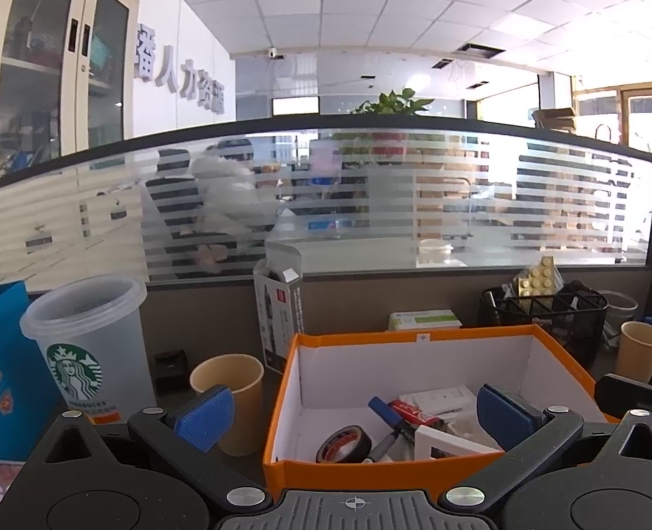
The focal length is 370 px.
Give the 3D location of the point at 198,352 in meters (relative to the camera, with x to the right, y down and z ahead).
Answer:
(-0.199, 0.132, 0.544)

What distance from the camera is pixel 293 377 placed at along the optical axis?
36.0 centimetres

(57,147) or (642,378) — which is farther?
(57,147)

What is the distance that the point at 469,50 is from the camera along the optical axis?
414.8 cm

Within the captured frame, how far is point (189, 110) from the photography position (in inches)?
117.38

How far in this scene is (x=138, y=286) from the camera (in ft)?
1.285

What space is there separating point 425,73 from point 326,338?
5.408 meters

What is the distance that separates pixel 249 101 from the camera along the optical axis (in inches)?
185.22

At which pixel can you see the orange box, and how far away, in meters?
[275,431], 0.256 meters

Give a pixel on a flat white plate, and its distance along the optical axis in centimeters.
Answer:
(438, 399), 38.0 centimeters

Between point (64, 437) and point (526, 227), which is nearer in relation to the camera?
point (64, 437)

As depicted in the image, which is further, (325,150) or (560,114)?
(560,114)

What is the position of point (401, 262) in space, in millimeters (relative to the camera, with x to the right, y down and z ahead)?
(107, -4, 524)

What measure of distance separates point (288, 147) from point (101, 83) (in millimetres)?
1032

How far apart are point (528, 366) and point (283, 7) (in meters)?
3.746

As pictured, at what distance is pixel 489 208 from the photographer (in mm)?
502

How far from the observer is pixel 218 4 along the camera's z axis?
2.726 meters

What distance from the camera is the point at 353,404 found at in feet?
1.392

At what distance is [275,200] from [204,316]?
19.7 cm

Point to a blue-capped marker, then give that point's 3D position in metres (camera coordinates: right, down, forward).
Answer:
(385, 410), at (0.058, 0.144, 0.348)

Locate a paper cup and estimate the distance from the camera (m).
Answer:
[245, 416], 0.341 m
